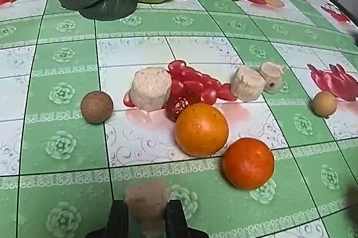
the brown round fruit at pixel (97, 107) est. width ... 2.2 cm
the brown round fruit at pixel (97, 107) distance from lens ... 17.6 cm
